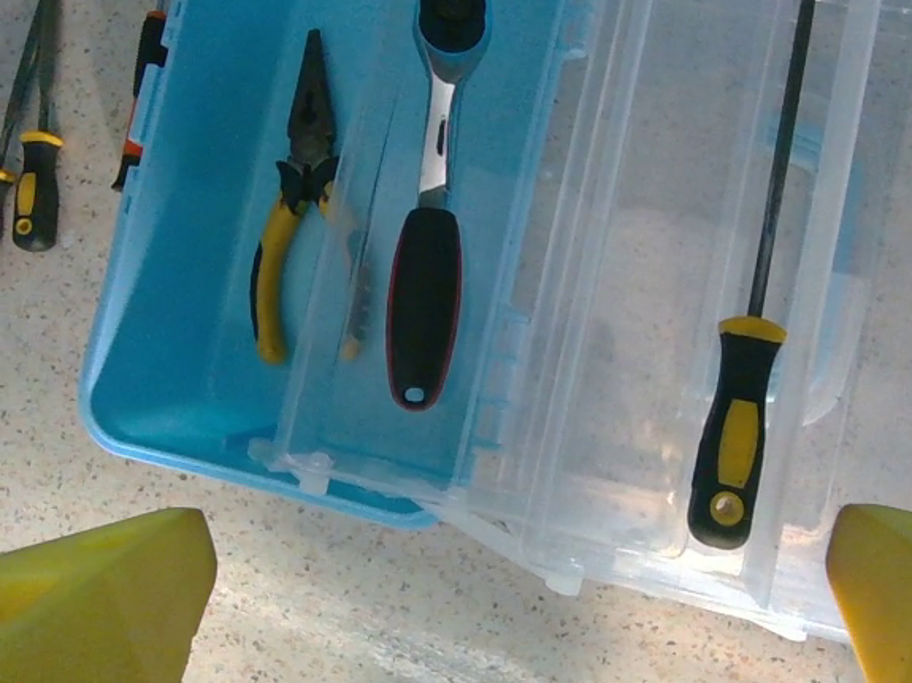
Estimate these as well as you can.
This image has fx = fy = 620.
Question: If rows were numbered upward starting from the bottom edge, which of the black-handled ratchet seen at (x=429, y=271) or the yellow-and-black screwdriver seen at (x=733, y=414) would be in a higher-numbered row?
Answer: the black-handled ratchet

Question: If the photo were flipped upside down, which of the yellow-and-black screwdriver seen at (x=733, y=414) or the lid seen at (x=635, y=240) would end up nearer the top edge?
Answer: the yellow-and-black screwdriver

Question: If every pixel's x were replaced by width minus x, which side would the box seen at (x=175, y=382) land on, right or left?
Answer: right

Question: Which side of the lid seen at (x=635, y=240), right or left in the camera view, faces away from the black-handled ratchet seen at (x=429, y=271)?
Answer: right

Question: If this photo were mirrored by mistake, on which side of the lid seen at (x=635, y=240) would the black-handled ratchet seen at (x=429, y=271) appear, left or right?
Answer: right

